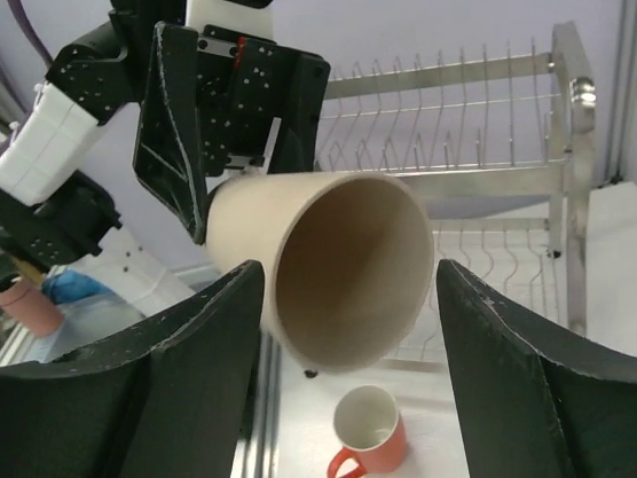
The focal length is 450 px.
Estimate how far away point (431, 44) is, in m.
0.736
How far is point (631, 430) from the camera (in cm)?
5.0
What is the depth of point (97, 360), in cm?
6.8
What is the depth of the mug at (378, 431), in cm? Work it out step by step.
True size ≈ 8.4 cm
Endpoints: (335, 431), (404, 431)
Size in pixels = 404 - 335 = 69 px
Distance = focal length · true size / size in pixels = 450 · 8.4 / 69 = 54.8 cm
